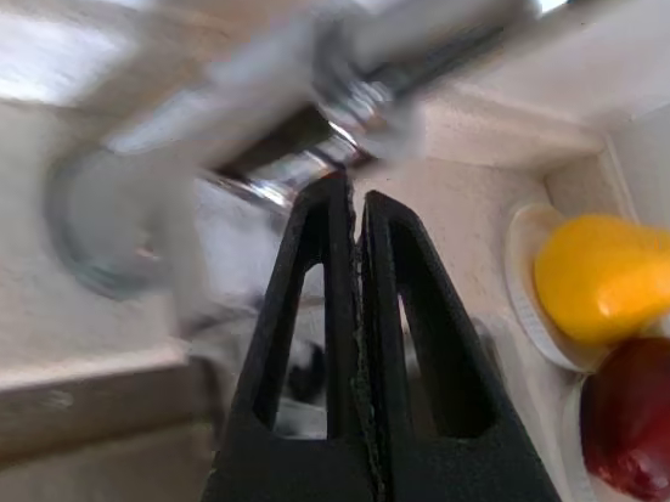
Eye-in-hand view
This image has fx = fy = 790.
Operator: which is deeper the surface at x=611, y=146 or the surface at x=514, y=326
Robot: the surface at x=611, y=146
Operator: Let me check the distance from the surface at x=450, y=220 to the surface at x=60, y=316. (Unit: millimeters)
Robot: 262 mm
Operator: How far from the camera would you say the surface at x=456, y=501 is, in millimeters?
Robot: 80 mm
